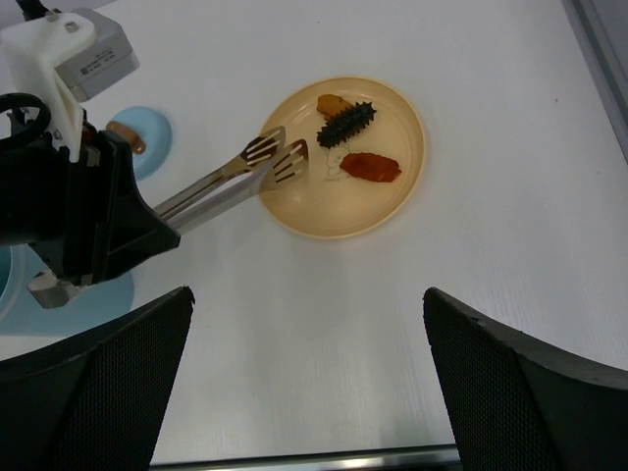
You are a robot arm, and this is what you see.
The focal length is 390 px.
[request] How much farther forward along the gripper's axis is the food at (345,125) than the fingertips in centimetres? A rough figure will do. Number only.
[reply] 30
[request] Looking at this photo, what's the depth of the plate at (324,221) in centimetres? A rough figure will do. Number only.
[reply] 44
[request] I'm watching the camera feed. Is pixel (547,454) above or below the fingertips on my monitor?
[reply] below
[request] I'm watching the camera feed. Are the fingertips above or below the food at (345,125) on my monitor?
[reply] below
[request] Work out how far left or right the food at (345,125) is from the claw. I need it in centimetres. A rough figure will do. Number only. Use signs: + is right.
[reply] 4
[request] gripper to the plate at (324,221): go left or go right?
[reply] right
